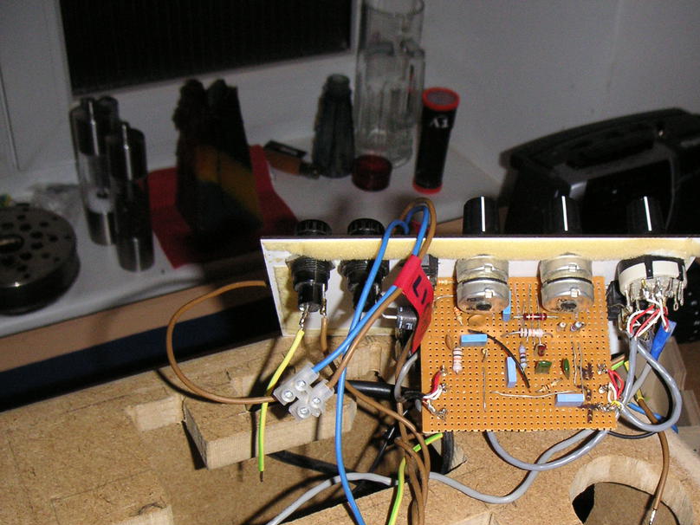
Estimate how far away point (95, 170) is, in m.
1.14
